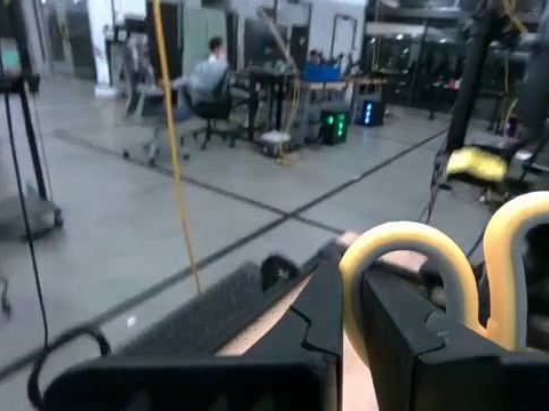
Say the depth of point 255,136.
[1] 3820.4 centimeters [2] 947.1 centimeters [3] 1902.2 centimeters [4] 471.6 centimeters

[4] 471.6 centimeters

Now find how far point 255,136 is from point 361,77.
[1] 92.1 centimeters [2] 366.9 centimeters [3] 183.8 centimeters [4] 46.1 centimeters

[3] 183.8 centimeters

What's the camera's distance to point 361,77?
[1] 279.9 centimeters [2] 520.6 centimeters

[2] 520.6 centimeters

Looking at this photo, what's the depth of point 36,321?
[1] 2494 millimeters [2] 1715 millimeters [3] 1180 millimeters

[2] 1715 millimeters

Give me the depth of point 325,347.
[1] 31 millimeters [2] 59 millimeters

[2] 59 millimeters

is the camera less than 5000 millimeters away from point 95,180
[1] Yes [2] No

[1] Yes

